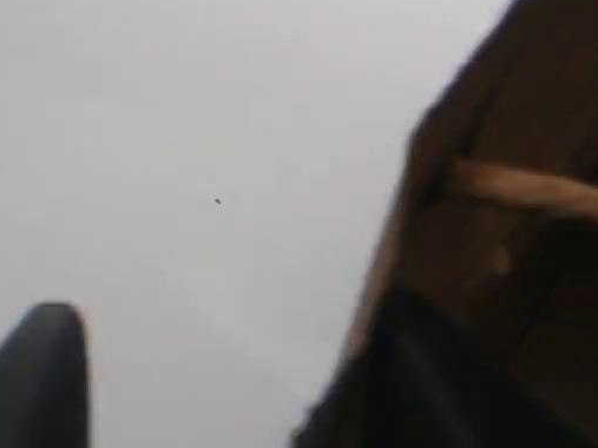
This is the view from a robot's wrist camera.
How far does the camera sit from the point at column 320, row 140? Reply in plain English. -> The z-distance from the camera to the point at column 320, row 140 is 372 mm.
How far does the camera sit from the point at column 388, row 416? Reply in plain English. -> The z-distance from the camera to the point at column 388, row 416 is 108 mm.
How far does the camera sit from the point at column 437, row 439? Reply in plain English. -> The z-distance from the camera to the point at column 437, row 439 is 93 mm.
